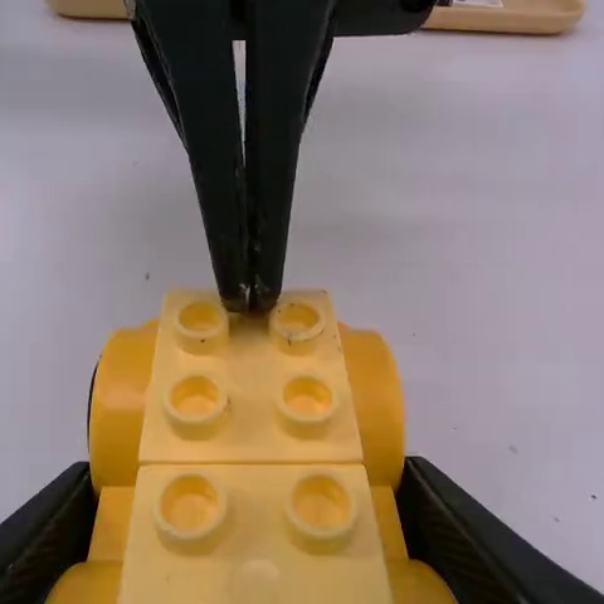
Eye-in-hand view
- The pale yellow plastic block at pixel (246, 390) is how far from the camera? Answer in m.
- 0.084 m
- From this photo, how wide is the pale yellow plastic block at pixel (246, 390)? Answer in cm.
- 3.4 cm
